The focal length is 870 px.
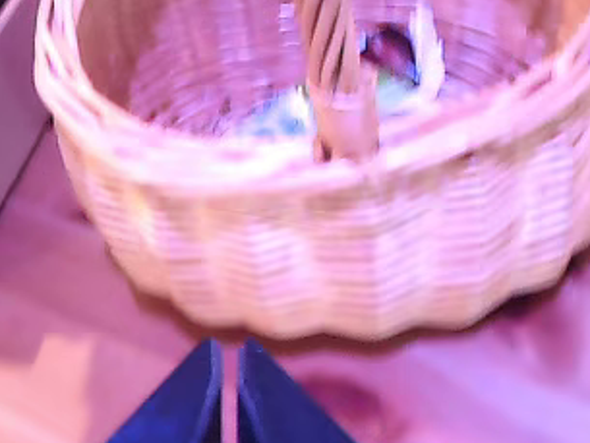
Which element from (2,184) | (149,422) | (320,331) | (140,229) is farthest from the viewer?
(2,184)

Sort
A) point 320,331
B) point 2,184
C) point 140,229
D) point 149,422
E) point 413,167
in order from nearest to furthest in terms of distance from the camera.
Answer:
point 149,422 → point 413,167 → point 140,229 → point 320,331 → point 2,184

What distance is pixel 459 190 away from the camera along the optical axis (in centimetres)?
27.2

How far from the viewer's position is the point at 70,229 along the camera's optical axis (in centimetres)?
41.4

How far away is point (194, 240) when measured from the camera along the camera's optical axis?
0.292 metres

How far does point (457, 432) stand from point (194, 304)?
0.342ft

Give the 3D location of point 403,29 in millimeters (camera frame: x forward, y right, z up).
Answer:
(391, 48, 85)

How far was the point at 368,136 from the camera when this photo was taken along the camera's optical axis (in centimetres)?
23.9

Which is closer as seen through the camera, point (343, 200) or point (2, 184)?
point (343, 200)

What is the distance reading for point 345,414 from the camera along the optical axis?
0.332m

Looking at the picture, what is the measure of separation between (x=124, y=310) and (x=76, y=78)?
0.121 m

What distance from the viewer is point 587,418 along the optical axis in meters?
0.316

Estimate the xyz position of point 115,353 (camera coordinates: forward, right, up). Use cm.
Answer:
(36.7, -7.6, -5.6)

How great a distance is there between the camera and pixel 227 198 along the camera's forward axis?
0.870 feet

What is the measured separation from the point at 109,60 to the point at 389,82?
120 mm

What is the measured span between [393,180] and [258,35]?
0.171m

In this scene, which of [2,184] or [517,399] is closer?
[517,399]

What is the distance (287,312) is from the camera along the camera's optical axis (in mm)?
317

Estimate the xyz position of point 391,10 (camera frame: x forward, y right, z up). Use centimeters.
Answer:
(40.2, 4.4, 9.6)

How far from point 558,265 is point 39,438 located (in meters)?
0.208

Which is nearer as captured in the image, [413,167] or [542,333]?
[413,167]

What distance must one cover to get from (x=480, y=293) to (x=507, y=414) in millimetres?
46

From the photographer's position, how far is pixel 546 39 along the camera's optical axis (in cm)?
36.9
